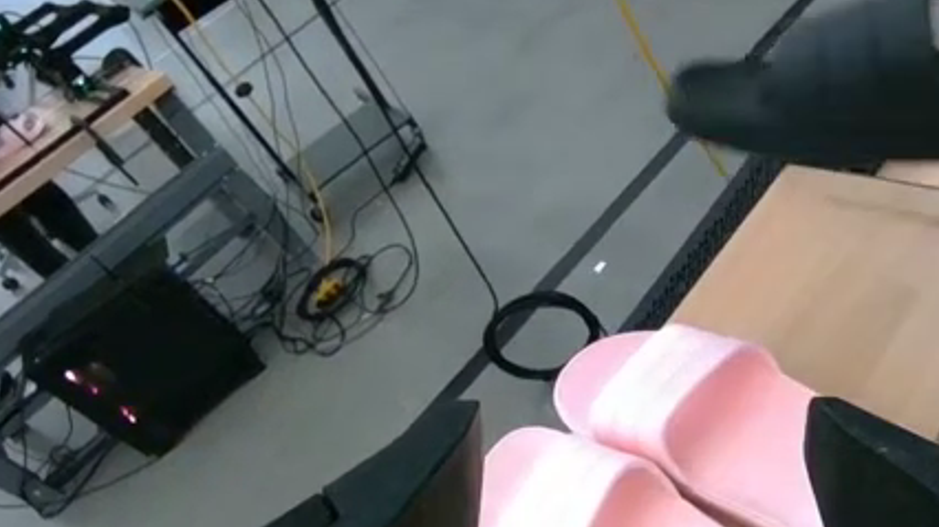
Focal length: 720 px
Along the gripper's pointing direction, the pink slide at pixel (x=680, y=393) lies ahead of the fingertips by 265mm.
The lateral shift required before the jaws line up with the pink slide at pixel (x=680, y=393) is 48mm right.
